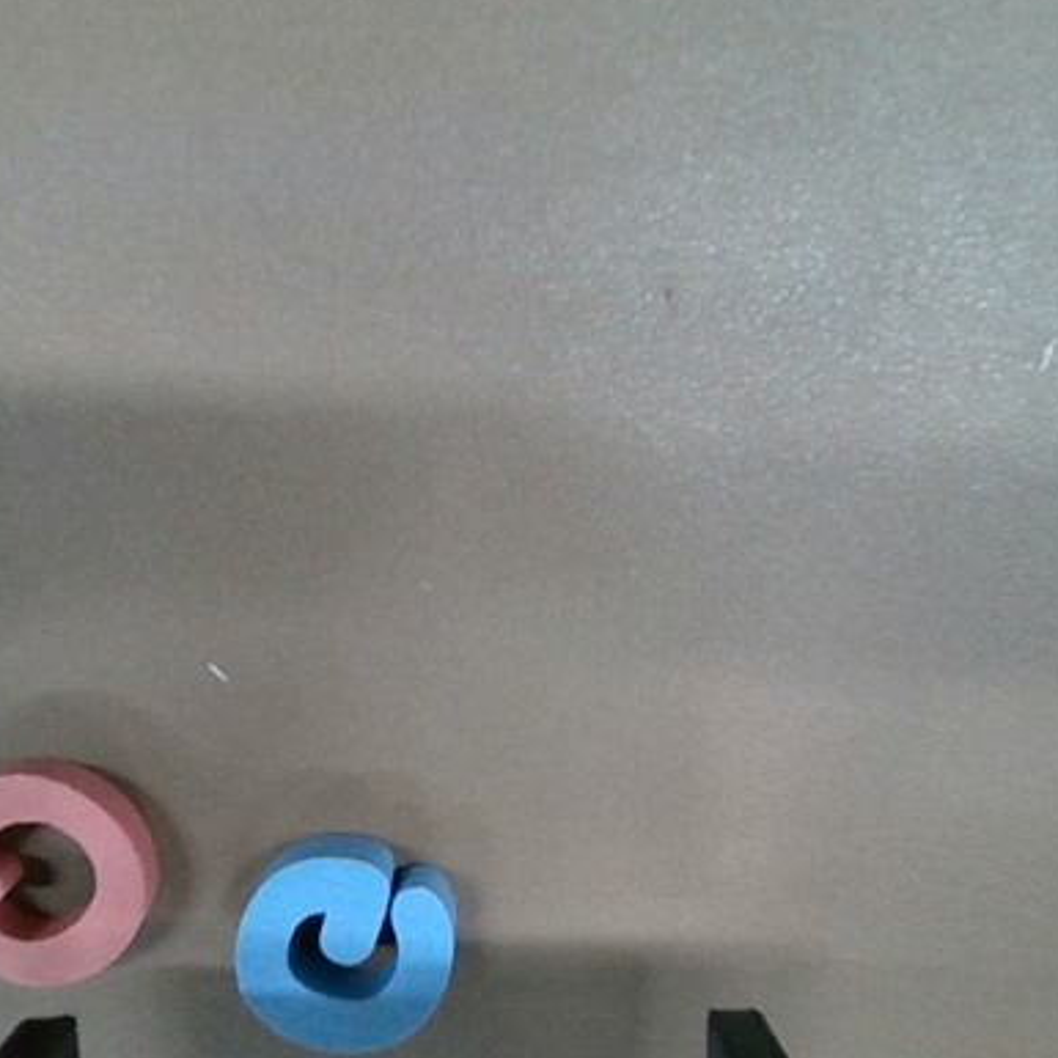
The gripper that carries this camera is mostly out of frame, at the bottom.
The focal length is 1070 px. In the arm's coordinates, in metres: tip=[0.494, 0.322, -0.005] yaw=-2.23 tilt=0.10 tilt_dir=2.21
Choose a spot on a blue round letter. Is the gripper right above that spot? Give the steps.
Blue round letter: at (350, 946)
Spot straight below the gripper: (395, 1031)
Error right in the image ≈ -0.005 m
Error up in the image ≈ 0.020 m
Image right, in the arm's axes = (cos(yaw), sin(yaw)) = (cos(-2.23), sin(-2.23)) = (-0.612, -0.790)
Image up, in the arm's axes = (-sin(yaw), cos(yaw)) = (0.790, -0.612)
Move = error right × image right + error up × image up = -0.005 × (-0.612, -0.790) + 0.020 × (0.790, -0.612) = (0.019, -0.008) m
Goal = tip + move = (0.494, 0.322) + (0.019, -0.008) = (0.513, 0.314) m
Length of the move = √(0.019² + (-0.008)²) = 0.021 m
Lined up (within 0.02 m)? 0.021 ≥ 0.02, so no
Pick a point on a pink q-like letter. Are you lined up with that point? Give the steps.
Pink q-like letter: at (28, 869)
Spot straight below the gripper: (395, 1031)
Error right in the image ≈ -0.053 m
Error up in the image ≈ 0.028 m
Image right, in the arm's axes = (cos(yaw), sin(yaw)) = (cos(-2.23), sin(-2.23)) = (-0.612, -0.790)
Image up, in the arm's axes = (-sin(yaw), cos(yaw)) = (0.790, -0.612)
Move = error right × image right + error up × image up = -0.053 × (-0.612, -0.790) + 0.028 × (0.790, -0.612) = (0.055, 0.025) m
Goal = tip + move = (0.494, 0.322) + (0.055, 0.025) = (0.549, 0.347) m
Length of the move = √(0.055² + 0.025²) = 0.060 m
Lined up (within 0.02 m)? 0.060 ≥ 0.02, so no
